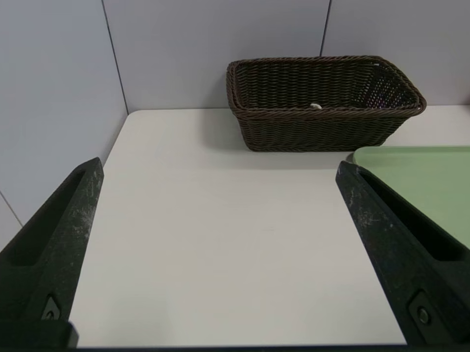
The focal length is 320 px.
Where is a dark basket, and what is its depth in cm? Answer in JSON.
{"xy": [367, 97], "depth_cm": 59.9}
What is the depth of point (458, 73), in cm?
59.8
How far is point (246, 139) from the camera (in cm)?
54.6
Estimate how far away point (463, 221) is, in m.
0.413
